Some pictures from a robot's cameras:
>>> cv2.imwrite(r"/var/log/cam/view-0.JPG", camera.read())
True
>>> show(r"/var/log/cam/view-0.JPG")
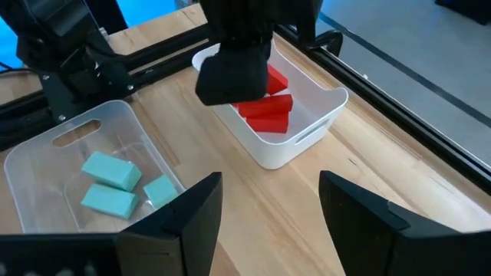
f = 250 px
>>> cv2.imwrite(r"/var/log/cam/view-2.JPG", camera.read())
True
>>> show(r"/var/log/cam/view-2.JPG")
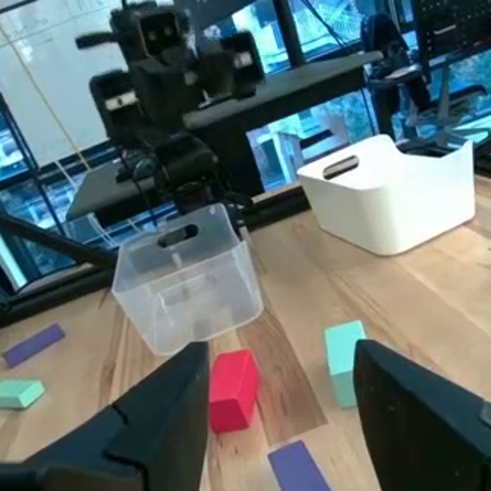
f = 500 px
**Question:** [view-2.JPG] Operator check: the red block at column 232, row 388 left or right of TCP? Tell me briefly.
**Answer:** Left for the red block at column 232, row 388.

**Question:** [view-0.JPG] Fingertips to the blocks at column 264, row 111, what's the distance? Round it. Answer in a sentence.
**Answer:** The blocks at column 264, row 111 are 25 cm away.

